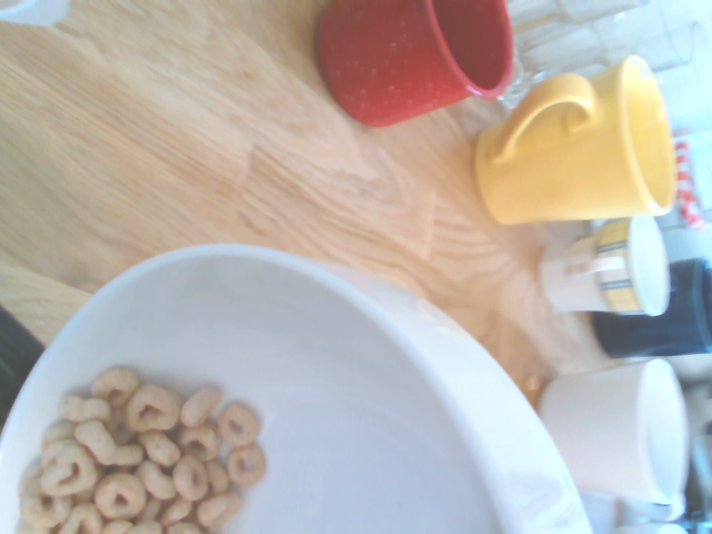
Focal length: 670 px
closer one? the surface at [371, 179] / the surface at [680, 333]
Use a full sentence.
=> Of the two, the surface at [371, 179] and the surface at [680, 333], the one nearest the camera is the surface at [371, 179].
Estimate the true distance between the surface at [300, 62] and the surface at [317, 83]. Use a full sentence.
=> The surface at [300, 62] and the surface at [317, 83] are 1.5 cm apart.
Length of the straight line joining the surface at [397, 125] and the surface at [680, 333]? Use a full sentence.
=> The 3D distance between the surface at [397, 125] and the surface at [680, 333] comes to 34.9 cm.
